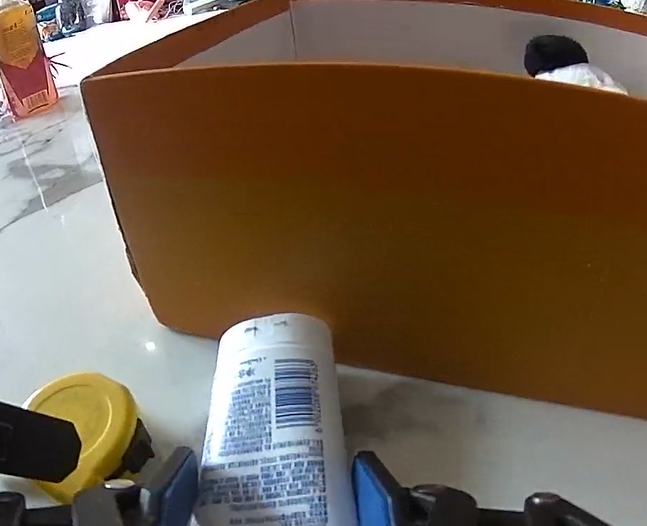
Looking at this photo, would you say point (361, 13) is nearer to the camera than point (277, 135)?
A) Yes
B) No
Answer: B)
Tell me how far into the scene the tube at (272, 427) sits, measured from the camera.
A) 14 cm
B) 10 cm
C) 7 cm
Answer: A)
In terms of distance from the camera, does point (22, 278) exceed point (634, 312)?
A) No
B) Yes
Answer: B)
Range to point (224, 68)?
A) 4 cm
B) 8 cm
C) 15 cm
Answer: C)
